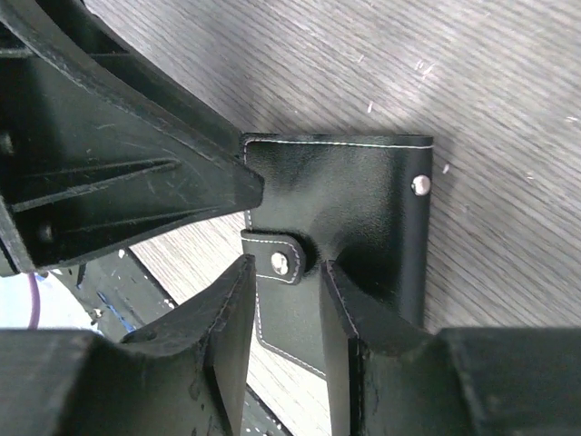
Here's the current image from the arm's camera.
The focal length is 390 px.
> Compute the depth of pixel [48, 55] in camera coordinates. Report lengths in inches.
3.8
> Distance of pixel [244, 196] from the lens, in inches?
5.8
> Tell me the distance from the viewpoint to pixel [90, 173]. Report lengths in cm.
12.1
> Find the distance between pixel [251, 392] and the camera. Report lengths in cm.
23.6
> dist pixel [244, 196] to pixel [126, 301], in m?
0.197
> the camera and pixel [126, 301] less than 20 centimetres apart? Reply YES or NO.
NO
